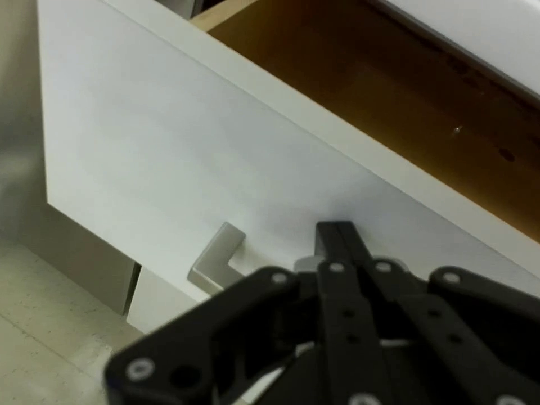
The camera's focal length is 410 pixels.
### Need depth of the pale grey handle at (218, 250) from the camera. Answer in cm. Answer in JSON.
{"estimate_cm": 19.4}

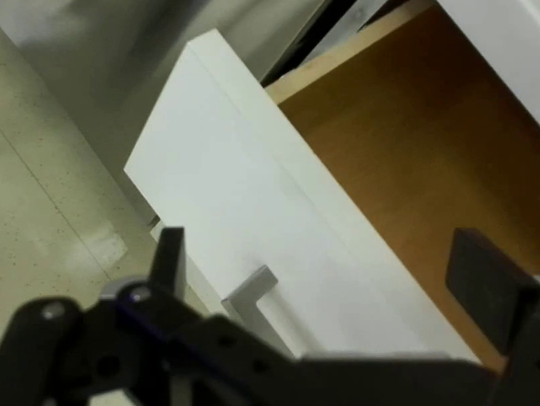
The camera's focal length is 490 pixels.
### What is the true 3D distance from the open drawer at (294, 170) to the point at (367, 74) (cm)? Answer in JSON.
{"estimate_cm": 21.9}

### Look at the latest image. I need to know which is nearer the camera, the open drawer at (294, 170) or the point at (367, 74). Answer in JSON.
{"estimate": "open drawer at (294, 170)"}

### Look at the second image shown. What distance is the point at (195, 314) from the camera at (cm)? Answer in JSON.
{"estimate_cm": 10.1}

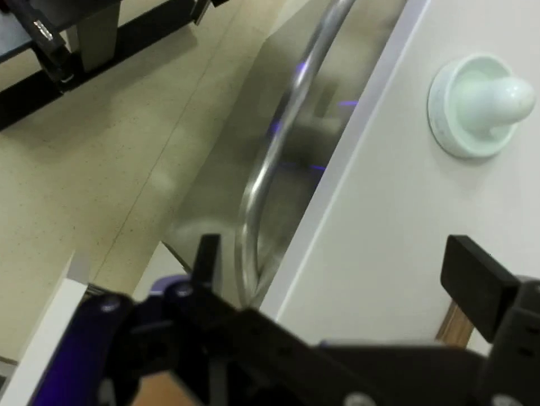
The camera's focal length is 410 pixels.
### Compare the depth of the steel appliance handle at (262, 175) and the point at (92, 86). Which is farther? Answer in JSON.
{"estimate": "point at (92, 86)"}

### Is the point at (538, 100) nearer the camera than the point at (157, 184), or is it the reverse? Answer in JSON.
{"estimate": "point at (538, 100)"}

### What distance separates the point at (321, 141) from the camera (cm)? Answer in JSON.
{"estimate_cm": 45.9}

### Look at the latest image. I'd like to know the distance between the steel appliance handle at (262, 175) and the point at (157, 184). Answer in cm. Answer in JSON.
{"estimate_cm": 87.3}

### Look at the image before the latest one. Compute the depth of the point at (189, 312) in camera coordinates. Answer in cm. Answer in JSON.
{"estimate_cm": 10.7}

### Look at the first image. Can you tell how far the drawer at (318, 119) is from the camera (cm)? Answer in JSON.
{"estimate_cm": 15.4}

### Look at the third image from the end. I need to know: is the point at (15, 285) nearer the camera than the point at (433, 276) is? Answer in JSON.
{"estimate": false}

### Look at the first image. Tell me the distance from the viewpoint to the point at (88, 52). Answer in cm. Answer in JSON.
{"estimate_cm": 17.1}

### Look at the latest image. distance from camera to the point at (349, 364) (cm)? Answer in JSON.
{"estimate_cm": 8.9}

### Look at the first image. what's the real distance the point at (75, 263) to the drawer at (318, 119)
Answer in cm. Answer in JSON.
{"estimate_cm": 82.7}

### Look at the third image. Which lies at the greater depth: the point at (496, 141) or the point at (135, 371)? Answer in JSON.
{"estimate": "point at (496, 141)"}

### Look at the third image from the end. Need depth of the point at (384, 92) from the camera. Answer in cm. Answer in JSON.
{"estimate_cm": 43.1}

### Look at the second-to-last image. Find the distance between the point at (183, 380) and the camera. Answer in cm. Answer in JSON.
{"estimate_cm": 9.4}

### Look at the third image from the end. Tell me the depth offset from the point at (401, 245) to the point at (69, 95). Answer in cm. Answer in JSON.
{"estimate_cm": 2.7}

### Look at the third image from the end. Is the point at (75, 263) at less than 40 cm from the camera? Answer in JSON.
{"estimate": false}

